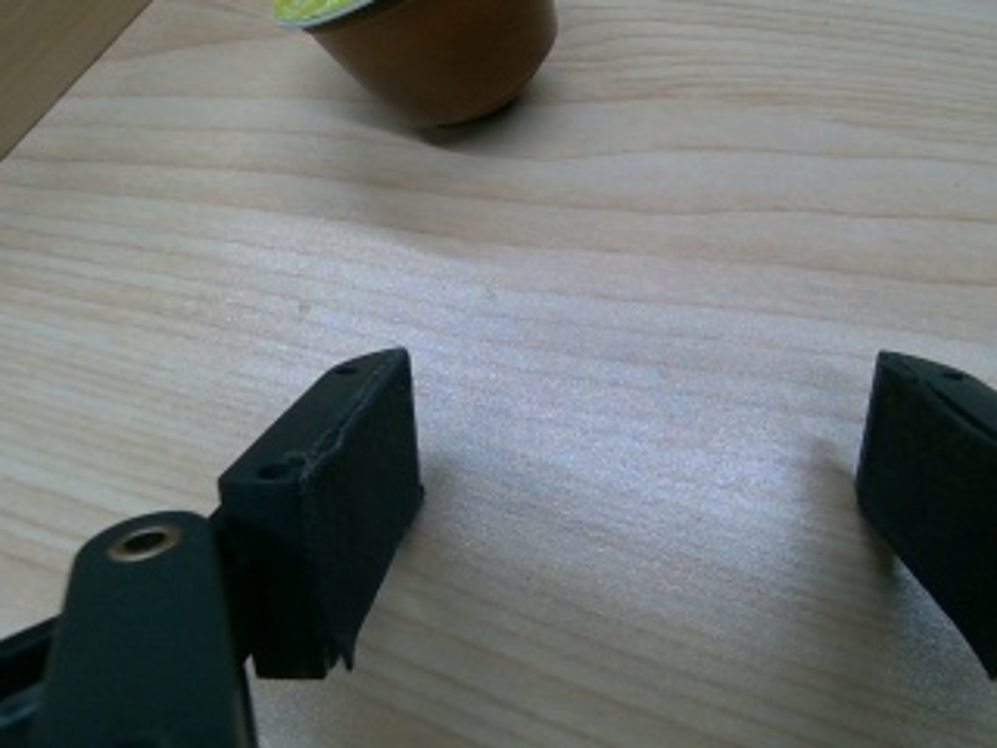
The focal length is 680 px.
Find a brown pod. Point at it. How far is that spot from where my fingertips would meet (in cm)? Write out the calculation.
Where the fingertips would meet: at (638, 413), depth ~ 11.2 cm
Brown pod: at (447, 54), depth ~ 11.9 cm
Ahead = object depth - fingertip depth = 11.9 - 11.2 = 0.7 cm
Right of the fingertips ~ -3.3 cm
Down from the fingertips ~ -6.3 cm
Straight-line distance = sqrt(ahead**2 + right**2 + down**2) = sqrt(0.7**2 + (-3.3)**2 + (-6.3)**2) = 7.1 cm
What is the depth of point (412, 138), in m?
0.140
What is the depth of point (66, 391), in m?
0.112
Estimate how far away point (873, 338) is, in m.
0.117
